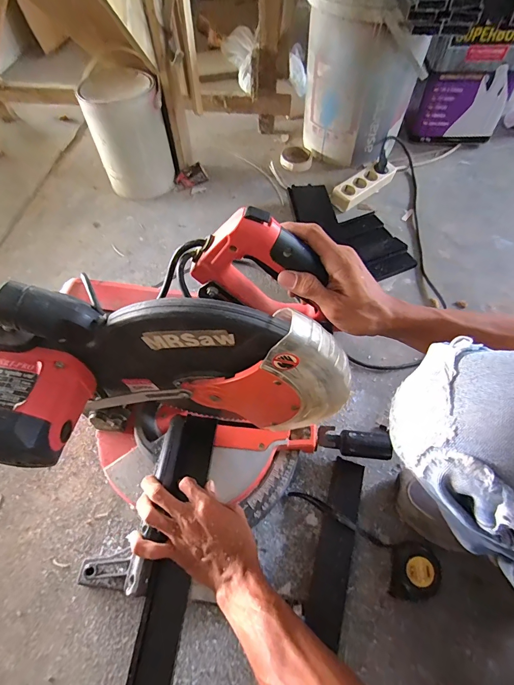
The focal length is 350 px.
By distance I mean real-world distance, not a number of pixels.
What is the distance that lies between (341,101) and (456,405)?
904mm

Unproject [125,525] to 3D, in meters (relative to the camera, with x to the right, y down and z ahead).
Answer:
(-0.195, 0.272, 0.520)

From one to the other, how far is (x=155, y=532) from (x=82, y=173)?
3.164 ft

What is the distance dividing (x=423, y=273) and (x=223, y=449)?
1.905 ft

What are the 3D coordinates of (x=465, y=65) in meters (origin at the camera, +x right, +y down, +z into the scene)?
(0.510, -0.677, 0.860)

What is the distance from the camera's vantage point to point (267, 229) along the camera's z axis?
1.076 ft

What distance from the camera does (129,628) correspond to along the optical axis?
458mm

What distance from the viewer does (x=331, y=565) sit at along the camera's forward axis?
18.95 inches

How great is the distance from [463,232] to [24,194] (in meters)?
1.116

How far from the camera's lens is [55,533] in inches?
20.12

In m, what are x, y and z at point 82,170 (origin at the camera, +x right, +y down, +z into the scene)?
(-0.486, -0.478, 0.976)

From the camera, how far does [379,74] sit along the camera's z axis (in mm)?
790

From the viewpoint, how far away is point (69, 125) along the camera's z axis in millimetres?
1094

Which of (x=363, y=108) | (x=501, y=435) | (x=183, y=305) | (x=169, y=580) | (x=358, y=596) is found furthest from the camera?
(x=363, y=108)

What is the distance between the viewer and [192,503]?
0.402 metres

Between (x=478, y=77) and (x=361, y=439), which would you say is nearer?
(x=361, y=439)

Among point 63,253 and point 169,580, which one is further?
point 63,253

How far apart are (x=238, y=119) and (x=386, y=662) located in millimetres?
1236

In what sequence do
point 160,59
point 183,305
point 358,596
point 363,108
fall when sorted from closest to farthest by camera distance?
point 183,305
point 358,596
point 160,59
point 363,108

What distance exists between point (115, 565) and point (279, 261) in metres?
0.460

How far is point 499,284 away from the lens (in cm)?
75.4

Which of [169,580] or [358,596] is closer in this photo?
[169,580]

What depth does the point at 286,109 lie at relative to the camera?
100.5cm
